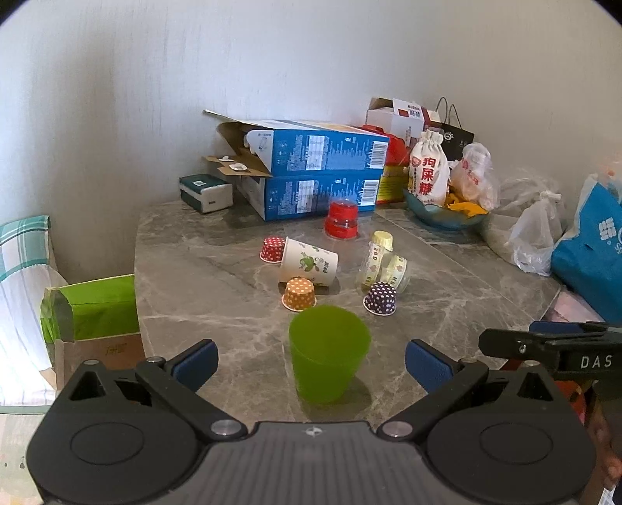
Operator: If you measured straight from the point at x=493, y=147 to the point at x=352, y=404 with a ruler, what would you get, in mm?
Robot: I get 1021 millimeters.
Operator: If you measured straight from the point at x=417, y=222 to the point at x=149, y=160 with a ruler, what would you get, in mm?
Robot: I get 698 millimeters.
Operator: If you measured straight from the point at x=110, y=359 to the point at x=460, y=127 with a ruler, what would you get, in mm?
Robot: I get 1280 millimeters.
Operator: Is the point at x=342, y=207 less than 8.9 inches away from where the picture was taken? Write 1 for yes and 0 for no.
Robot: 0
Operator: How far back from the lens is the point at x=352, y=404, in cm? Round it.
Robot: 27 centimeters, roughly.
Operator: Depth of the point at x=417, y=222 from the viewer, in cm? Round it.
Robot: 69 centimeters, roughly.
